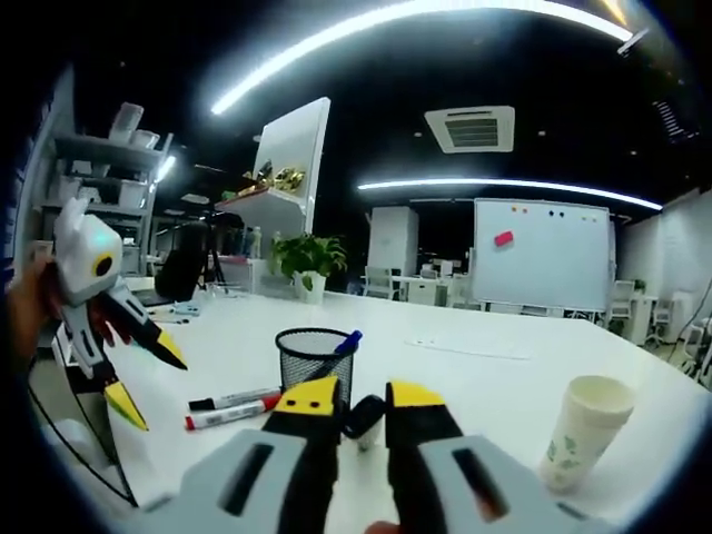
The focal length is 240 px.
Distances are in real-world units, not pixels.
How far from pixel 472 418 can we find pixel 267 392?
0.259m

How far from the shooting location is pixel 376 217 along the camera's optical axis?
19.579 ft

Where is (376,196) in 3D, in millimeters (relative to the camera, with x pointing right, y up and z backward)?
(258, 1763, -5613)

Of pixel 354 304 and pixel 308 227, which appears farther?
pixel 308 227

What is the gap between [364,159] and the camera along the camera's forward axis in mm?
3519

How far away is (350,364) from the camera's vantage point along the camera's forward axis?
220 mm

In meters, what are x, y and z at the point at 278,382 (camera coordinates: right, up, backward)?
(-0.129, -0.170, -0.300)

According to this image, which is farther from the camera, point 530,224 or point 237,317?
point 530,224

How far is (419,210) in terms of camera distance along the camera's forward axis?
5.846m

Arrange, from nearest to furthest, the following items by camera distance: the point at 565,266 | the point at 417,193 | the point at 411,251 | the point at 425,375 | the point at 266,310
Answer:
the point at 425,375
the point at 266,310
the point at 565,266
the point at 417,193
the point at 411,251

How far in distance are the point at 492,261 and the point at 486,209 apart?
0.991ft

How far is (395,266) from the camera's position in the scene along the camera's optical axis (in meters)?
5.685

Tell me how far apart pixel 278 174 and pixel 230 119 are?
2.282m

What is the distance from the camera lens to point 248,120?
7.820 feet

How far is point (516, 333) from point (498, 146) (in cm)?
258.6

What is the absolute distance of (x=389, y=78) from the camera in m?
1.701

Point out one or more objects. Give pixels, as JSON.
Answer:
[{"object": "white paper cup", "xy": [583, 429]}]

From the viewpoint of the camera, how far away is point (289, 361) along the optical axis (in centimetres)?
20.0
